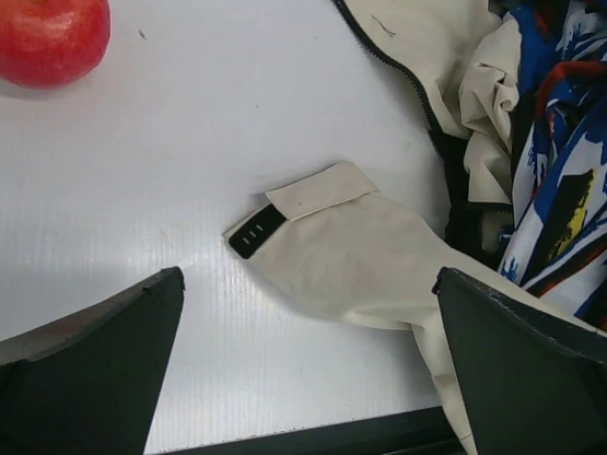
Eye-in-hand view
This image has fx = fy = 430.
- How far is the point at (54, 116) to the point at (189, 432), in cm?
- 21.2 cm
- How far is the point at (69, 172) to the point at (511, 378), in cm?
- 25.7 cm
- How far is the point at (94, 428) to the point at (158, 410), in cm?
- 19.4 cm
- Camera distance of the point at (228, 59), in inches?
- 12.1 in
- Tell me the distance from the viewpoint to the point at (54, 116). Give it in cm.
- 25.8 cm
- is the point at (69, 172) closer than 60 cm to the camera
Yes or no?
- Yes
